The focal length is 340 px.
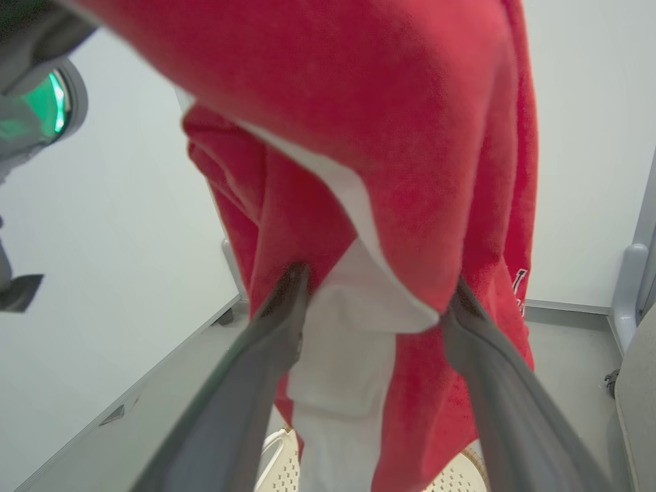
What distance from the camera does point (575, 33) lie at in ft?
1.58

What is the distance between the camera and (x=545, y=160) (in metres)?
0.58

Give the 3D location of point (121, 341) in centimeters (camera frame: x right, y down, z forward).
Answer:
(-40.0, 18.6, 68.6)

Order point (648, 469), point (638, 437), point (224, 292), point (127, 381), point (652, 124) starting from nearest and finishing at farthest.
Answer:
point (648, 469) → point (638, 437) → point (652, 124) → point (127, 381) → point (224, 292)

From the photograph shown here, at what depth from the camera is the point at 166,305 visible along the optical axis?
0.76 metres

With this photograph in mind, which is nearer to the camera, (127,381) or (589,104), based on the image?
(589,104)

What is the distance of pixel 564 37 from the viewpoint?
19.35 inches

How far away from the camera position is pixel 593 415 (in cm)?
52.1

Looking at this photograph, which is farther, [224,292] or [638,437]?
[224,292]

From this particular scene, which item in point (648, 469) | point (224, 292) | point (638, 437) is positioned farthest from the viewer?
point (224, 292)

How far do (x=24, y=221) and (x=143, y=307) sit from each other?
260 mm

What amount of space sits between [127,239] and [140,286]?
9.9 cm

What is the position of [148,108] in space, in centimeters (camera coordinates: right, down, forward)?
(-35.1, -27.0, 68.4)

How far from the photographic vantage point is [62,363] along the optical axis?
0.60m

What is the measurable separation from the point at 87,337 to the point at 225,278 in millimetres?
326

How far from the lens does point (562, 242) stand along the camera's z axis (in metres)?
0.63

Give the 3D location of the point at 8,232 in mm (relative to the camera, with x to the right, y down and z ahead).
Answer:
(-477, -20, 526)

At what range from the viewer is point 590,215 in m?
0.58

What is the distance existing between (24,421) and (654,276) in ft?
3.69

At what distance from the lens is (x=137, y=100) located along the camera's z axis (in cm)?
66.5

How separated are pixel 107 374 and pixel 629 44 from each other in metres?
1.06

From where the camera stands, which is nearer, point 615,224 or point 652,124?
point 652,124

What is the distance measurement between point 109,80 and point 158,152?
146 millimetres
